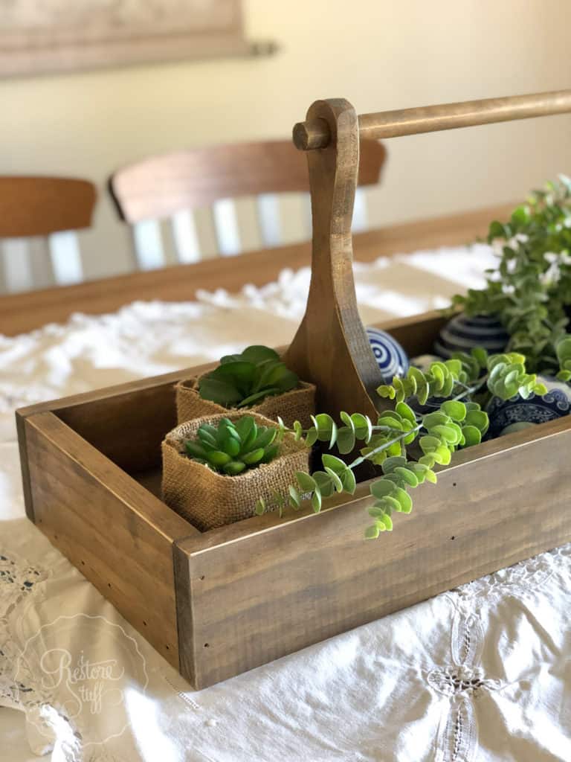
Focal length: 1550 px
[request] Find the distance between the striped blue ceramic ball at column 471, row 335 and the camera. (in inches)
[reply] 51.3 inches.
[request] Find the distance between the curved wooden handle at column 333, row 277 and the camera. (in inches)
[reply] 43.7 inches.
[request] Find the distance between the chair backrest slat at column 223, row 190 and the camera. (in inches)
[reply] 81.9 inches.
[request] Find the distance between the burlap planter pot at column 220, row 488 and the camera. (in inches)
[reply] 39.2 inches.
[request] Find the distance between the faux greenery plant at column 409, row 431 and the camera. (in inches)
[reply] 40.3 inches.
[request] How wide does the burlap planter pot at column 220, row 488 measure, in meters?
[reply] 0.097 meters.
